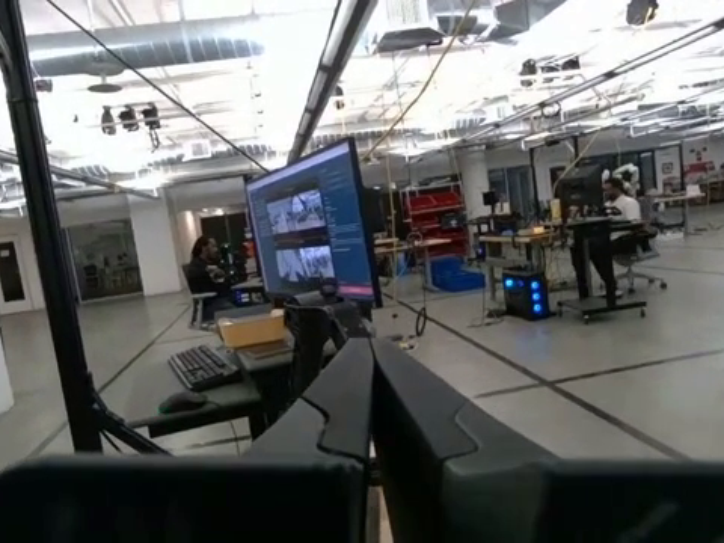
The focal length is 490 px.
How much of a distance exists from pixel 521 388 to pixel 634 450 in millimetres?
961

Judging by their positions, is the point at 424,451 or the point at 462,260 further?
the point at 462,260

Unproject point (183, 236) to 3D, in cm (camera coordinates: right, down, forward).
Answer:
(-207.5, -41.1, 552.6)

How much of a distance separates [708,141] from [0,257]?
27.066ft

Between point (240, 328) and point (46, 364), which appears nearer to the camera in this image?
point (240, 328)

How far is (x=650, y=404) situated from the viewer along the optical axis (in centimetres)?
304.2

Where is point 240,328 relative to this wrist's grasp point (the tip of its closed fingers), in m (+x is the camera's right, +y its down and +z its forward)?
(-0.373, 0.153, 1.358)

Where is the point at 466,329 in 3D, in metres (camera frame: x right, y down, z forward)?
(1.041, 0.585, 5.039)

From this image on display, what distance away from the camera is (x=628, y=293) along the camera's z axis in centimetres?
527.6

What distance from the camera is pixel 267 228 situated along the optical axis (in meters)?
1.65

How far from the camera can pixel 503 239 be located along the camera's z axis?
18.174 ft

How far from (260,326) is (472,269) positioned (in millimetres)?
5146

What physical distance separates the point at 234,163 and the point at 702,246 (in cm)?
563.1

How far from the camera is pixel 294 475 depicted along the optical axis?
0.115ft

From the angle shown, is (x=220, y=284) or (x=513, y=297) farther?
(x=513, y=297)

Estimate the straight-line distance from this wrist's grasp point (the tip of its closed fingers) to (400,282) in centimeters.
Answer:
632.9

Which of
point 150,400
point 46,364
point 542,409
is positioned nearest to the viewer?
point 150,400

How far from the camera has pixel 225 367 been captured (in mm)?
1429

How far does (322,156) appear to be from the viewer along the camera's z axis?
4.302 ft

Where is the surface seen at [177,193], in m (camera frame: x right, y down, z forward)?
(-2.114, -0.887, 5.442)

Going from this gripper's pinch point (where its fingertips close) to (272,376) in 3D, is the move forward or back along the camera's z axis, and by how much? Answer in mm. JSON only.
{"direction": "forward", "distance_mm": 1196}

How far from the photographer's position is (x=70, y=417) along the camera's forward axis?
2.594ft

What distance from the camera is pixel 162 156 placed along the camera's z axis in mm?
5194

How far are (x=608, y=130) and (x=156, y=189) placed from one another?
521.3cm

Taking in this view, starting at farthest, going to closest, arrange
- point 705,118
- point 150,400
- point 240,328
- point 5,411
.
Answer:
point 705,118 → point 5,411 → point 240,328 → point 150,400

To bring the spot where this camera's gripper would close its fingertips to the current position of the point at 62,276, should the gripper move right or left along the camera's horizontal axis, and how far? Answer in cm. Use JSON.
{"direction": "left", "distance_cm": 50.2}

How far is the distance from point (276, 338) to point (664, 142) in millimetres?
6097
